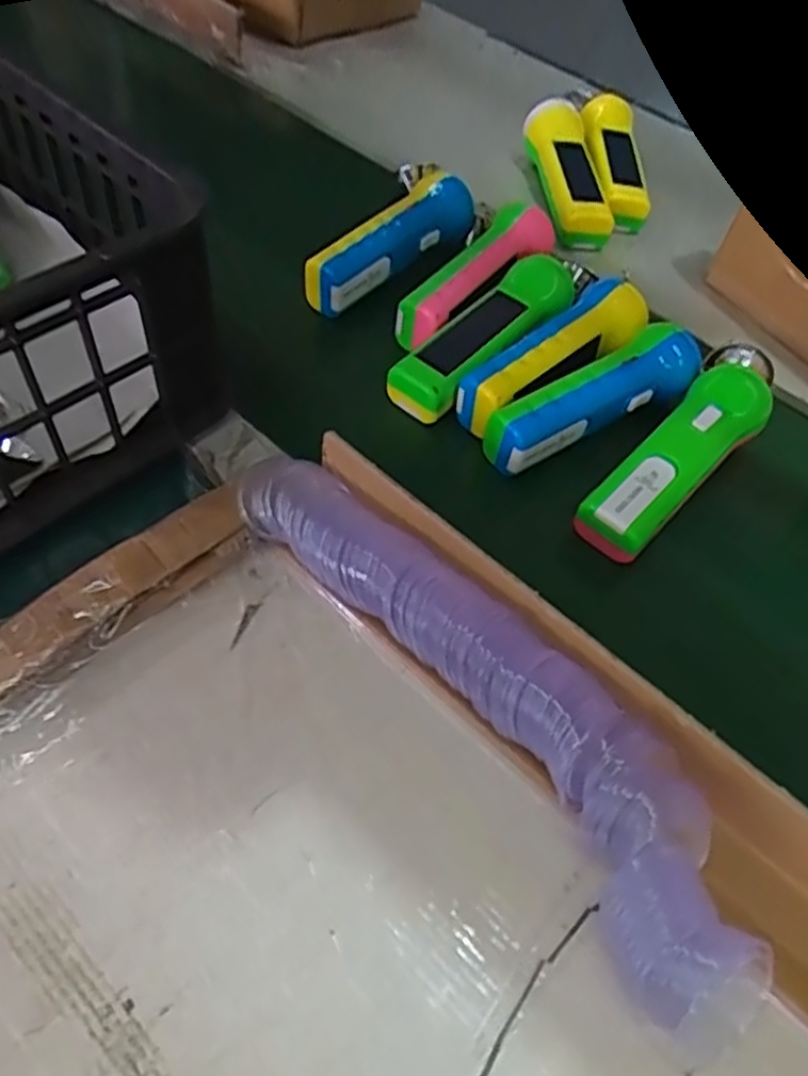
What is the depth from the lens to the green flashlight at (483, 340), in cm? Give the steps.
Opposite edges: (400, 408), (566, 262)
Physical span across the view: about 15.3 cm
Apparent span = sqrt((566 - 400)^2 + (408 - 262)^2) = 221 px
Focal length: about 740 px
Depth = focal length * physical span / apparent span = 740 * 15.3 / 221 = 51.2 cm
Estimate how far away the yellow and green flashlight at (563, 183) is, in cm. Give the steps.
Opposite edges: (542, 100), (590, 250)
Physical span across the view: about 14.0 cm
Apparent span = sqrt((590 - 542)^2 + (250 - 100)^2) = 157 px
Depth = focal length * physical span / apparent span = 740 * 14.0 / 157 = 66.0 cm
